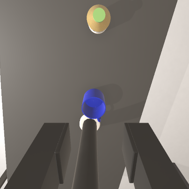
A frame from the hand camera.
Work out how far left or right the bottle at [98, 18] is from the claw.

0.2 in right

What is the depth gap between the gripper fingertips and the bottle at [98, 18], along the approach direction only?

11.9 in

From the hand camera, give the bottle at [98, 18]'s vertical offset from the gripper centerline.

4.2 in up

